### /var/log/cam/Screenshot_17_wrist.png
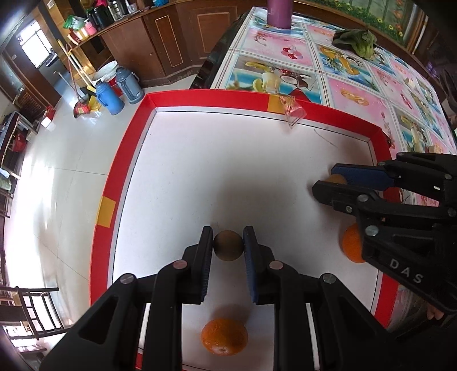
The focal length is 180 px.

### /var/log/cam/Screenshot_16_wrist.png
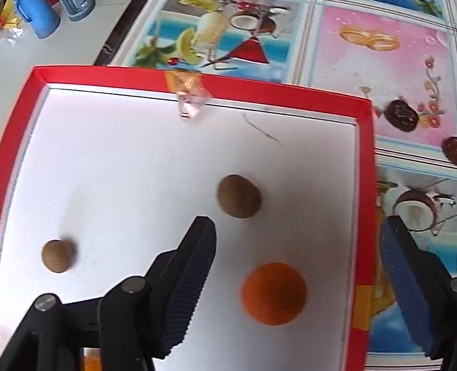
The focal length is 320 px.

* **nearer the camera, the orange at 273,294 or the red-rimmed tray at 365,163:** orange
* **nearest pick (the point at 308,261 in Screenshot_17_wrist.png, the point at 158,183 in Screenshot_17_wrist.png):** point at 308,261 in Screenshot_17_wrist.png
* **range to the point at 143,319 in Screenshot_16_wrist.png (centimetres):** 7.6
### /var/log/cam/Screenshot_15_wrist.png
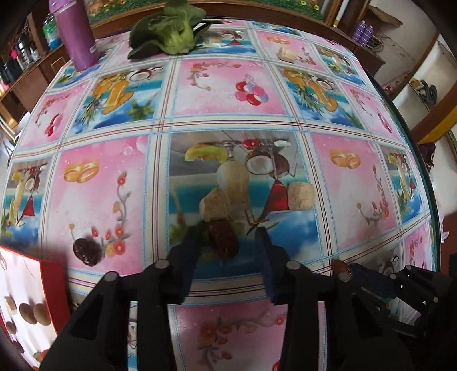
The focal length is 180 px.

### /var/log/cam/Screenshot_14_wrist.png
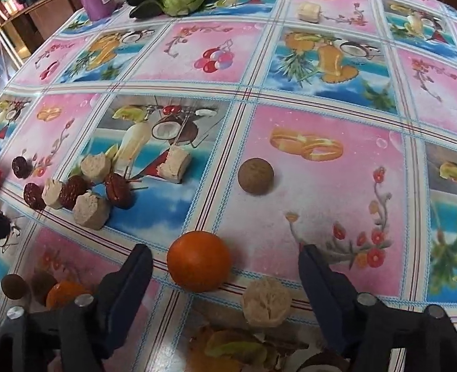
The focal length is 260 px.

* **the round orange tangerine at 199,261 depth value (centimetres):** 12.6
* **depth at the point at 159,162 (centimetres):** 19.1
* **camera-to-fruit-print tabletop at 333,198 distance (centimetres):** 15.9
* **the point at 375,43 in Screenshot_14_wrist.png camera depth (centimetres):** 23.8
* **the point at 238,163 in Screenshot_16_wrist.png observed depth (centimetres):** 20.5
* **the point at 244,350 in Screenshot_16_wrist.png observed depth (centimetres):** 17.0
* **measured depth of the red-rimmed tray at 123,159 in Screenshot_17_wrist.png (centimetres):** 14.0
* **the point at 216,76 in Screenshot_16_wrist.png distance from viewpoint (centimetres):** 19.3
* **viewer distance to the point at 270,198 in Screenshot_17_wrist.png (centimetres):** 13.8
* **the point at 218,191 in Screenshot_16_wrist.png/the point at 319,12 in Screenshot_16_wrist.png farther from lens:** point at 319,12 in Screenshot_16_wrist.png
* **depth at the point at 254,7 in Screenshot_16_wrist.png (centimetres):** 25.8
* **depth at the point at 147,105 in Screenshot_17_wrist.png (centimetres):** 15.7
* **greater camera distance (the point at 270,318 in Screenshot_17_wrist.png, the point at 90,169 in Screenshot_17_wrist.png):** point at 90,169 in Screenshot_17_wrist.png
